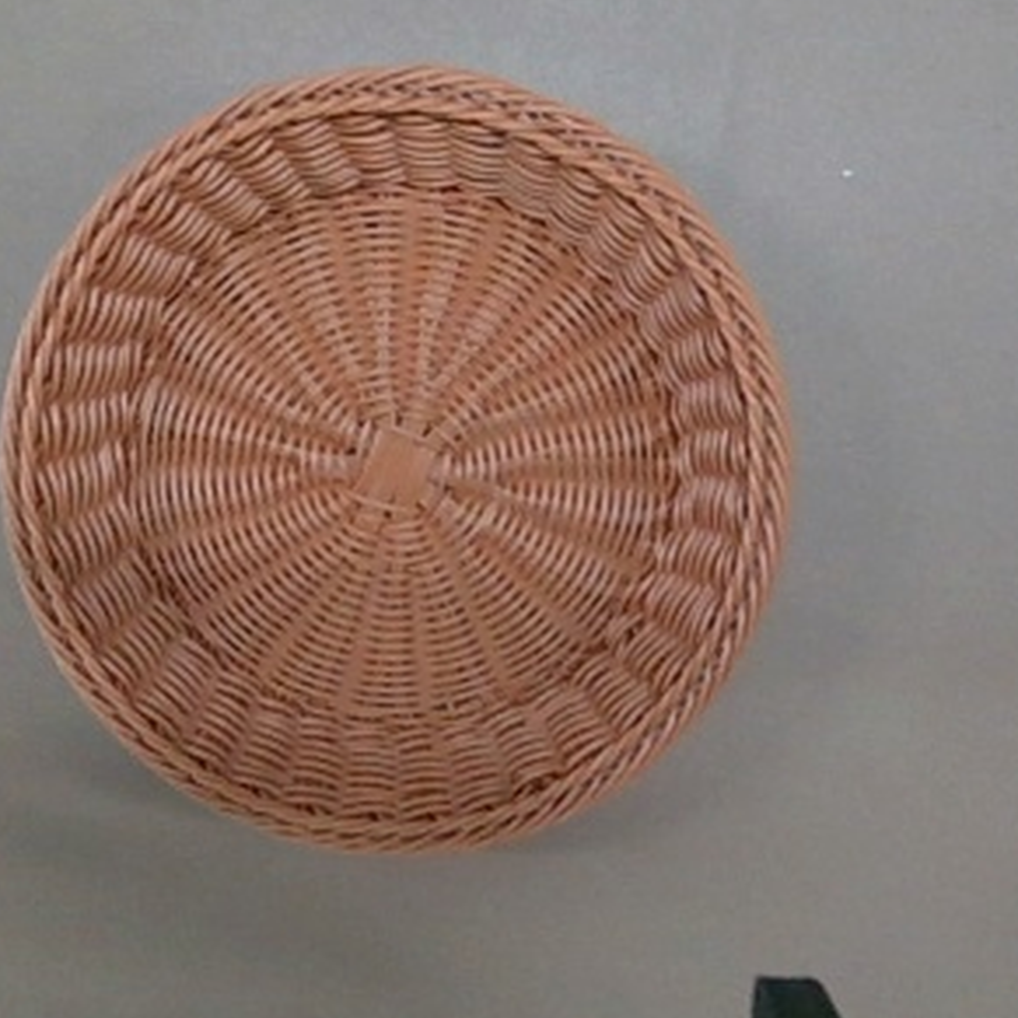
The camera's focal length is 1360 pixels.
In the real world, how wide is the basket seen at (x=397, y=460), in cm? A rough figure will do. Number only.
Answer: 29
